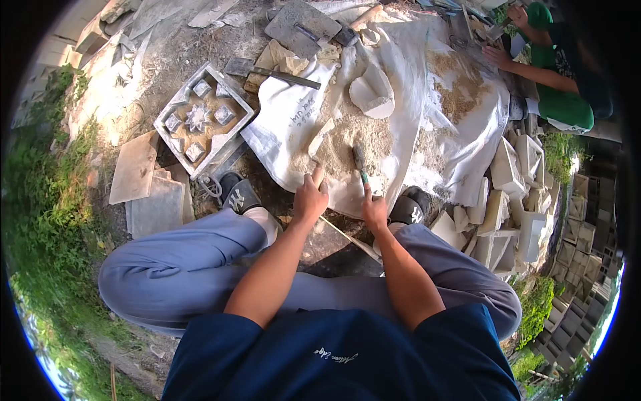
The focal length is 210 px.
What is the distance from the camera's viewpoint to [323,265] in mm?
527

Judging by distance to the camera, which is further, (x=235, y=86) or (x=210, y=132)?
(x=235, y=86)

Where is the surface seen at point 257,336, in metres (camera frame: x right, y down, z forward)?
(-0.078, 0.171, 0.226)

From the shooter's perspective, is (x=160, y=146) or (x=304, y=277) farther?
(x=160, y=146)

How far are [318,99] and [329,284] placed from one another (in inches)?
19.97

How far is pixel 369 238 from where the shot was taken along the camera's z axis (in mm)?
643

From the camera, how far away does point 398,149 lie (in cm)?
59.4

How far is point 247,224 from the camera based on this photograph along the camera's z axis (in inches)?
18.98

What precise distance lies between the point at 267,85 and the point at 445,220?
0.72 meters

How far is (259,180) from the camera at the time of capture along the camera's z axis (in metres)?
0.61

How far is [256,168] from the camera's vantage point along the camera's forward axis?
597 mm

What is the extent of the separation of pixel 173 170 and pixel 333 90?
0.58 m

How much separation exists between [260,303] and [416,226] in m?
0.47

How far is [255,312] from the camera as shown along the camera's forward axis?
284mm

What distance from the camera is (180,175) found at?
0.56m

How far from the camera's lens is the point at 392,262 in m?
0.41

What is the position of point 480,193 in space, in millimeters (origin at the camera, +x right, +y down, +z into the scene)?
(600, -53, 571)

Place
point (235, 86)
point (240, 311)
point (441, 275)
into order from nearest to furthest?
point (240, 311) < point (441, 275) < point (235, 86)

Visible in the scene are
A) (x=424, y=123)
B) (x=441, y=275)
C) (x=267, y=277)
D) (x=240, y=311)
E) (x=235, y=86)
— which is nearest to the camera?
(x=240, y=311)

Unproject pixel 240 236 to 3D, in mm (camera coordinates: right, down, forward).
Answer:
(-174, 66, 452)

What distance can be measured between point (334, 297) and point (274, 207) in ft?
1.06

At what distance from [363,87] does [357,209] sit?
369mm

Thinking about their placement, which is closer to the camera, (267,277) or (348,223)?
(267,277)
